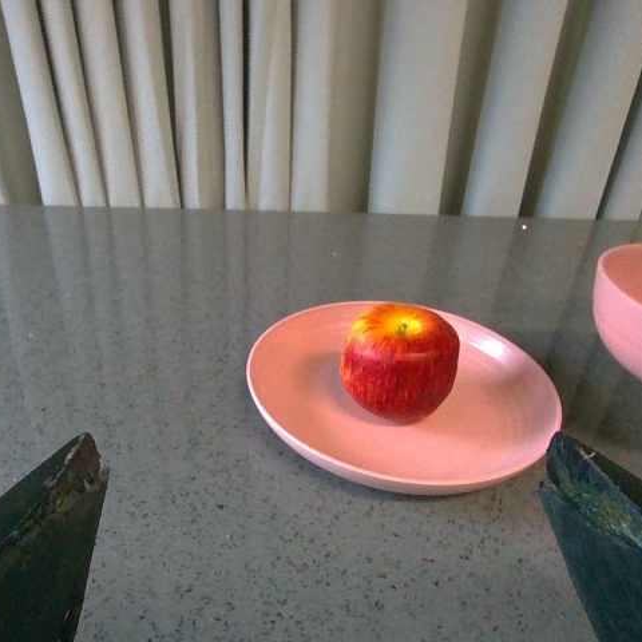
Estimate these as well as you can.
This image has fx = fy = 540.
Which edge of the photo, right or left, is the plate at pixel (x=494, y=427) nearer to? right
Should a centred tool travel towards or away from the right side of the frame to grab the plate at pixel (x=494, y=427)? towards
